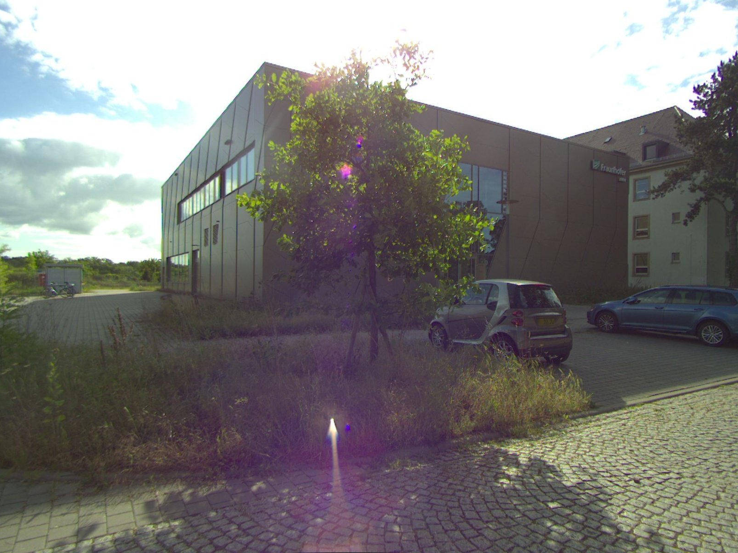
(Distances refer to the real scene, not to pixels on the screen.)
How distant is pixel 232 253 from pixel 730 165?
1460 inches

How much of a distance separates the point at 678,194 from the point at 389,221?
45188 mm

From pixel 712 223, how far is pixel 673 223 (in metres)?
3.00

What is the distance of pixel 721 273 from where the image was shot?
42.1 m

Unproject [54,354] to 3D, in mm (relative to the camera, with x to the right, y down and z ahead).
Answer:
(-4205, 1002, 5869)

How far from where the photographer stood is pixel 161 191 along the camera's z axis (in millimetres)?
43512

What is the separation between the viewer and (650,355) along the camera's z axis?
31.5 ft

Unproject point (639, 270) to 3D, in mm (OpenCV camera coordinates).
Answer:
(25634, -519, 44316)

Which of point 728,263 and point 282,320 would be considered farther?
point 728,263

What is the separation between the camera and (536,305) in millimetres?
8308

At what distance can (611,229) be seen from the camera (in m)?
33.2

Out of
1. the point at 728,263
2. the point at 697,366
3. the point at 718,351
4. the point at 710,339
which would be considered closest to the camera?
the point at 697,366

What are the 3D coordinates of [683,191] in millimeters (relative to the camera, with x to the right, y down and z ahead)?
(27624, -7227, 41378)

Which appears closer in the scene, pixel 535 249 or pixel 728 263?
pixel 535 249

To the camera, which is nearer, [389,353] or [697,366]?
[389,353]

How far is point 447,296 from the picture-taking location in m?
6.46

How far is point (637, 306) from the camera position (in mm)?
13356

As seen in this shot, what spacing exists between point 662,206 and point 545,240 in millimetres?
21256

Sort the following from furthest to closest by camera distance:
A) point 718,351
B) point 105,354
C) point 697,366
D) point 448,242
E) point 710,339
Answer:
1. point 710,339
2. point 718,351
3. point 697,366
4. point 448,242
5. point 105,354

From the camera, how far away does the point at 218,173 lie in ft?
84.3

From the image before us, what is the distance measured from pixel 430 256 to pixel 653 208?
45.0 meters

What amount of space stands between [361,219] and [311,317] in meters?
6.82

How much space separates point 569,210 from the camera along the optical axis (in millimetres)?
30314
